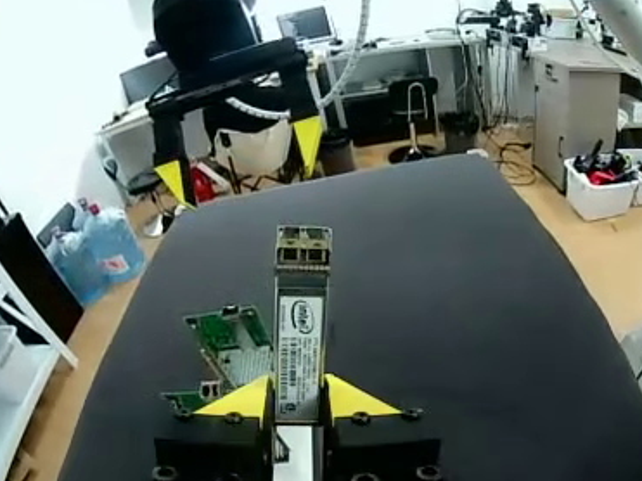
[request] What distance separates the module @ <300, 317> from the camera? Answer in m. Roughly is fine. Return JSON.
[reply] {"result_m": 0.1}
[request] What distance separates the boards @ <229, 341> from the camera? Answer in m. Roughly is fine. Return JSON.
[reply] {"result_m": 0.3}
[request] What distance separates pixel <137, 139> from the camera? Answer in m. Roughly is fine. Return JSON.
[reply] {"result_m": 2.9}
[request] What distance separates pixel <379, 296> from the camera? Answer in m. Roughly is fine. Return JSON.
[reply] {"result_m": 0.5}
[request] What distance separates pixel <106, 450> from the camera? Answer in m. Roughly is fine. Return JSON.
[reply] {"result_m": 0.3}
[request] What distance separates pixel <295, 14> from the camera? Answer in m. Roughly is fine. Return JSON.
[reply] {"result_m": 2.4}
